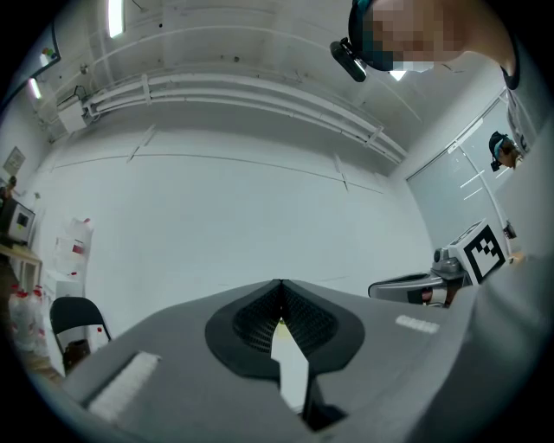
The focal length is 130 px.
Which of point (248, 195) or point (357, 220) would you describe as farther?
point (357, 220)

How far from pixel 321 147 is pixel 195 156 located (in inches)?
61.51

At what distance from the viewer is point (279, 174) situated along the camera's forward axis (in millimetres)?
1175

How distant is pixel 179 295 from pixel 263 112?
2.35 metres

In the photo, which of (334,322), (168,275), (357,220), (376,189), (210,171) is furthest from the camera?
(376,189)

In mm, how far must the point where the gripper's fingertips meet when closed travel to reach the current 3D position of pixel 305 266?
867

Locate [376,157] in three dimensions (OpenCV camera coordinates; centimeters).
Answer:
(191.4, -123.5, 204.9)

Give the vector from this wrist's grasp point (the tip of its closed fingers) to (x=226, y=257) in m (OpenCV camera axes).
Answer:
(-0.339, 0.187, 0.682)

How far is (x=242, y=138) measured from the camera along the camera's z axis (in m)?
1.31

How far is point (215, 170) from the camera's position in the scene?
3.326 ft

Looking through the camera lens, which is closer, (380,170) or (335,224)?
(335,224)

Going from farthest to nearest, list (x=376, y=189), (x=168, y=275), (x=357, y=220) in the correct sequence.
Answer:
(x=376, y=189) > (x=357, y=220) > (x=168, y=275)

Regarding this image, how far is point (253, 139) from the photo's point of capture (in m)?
1.34

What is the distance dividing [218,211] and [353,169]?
181.0cm

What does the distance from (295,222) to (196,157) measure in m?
1.05

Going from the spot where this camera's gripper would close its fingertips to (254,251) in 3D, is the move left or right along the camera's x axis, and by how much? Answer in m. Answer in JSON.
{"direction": "left", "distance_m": 0.162}

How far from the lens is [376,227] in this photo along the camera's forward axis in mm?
1288

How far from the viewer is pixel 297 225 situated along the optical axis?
1020 mm

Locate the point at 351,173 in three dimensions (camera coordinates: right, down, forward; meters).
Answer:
(0.979, -0.628, 1.563)

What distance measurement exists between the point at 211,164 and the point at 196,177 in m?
0.18

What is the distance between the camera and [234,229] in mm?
876

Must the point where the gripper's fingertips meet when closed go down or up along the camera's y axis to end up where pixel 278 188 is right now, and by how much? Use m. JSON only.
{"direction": "up", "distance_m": 0.331}

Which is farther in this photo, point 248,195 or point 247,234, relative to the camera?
point 248,195

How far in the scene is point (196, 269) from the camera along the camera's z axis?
708 millimetres

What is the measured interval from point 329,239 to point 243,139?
1364mm

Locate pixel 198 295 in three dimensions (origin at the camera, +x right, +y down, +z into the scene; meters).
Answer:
(-0.478, 0.456, 0.654)

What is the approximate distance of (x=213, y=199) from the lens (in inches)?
36.07
